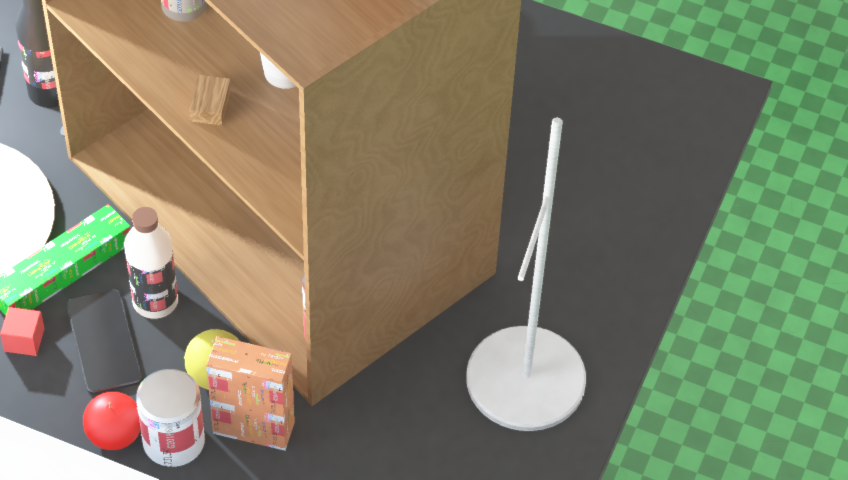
As the crow flies, the block at pixel column 210, row 100 to the cube at pixel column 22, row 331 is 1.3 feet.
Along the camera's viewing axis, the block at pixel column 210, row 100 is 8.5 feet out.
Relative to the camera, the surface at column 401, row 188 sits at a depth of 8.3 feet.
Of the phone at pixel column 104, row 341 and the surface at column 550, row 171, the one sitting further away is the phone at pixel column 104, row 341.
The cube at pixel column 22, row 331 has a depth from the camera of 9.0 feet.
The can at pixel column 170, row 417 and the phone at pixel column 104, row 341 are 0.7 feet apart.
The camera sees the can at pixel column 170, row 417 at a depth of 8.5 feet.
